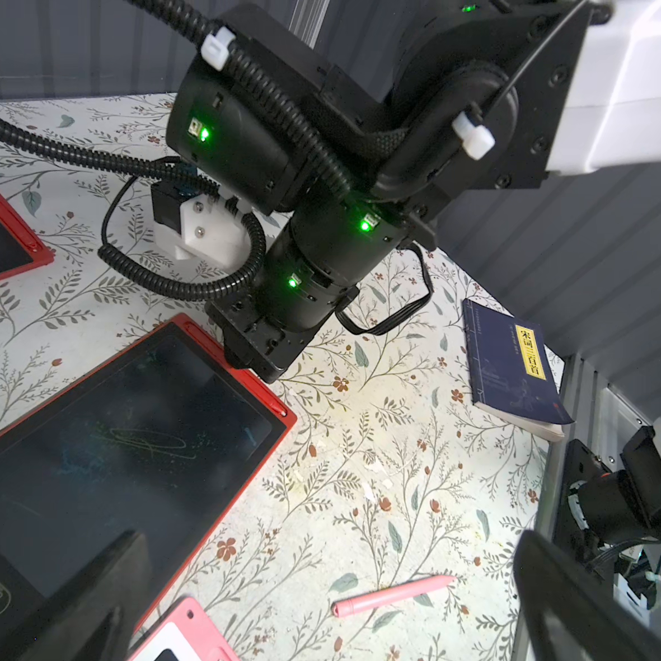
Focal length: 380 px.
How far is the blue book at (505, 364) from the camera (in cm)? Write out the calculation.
Physical size ≈ 19.0 cm
Edge pixels: (485, 307), (530, 432)
Size in pixels = √((530 - 485)² + (432 - 307)²) = 133 px
Depth = focal length · physical size / size in pixels = 380 · 19.0 / 133 = 54.3 cm
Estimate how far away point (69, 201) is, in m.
0.369
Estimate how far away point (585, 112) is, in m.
0.134
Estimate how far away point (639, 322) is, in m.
0.593
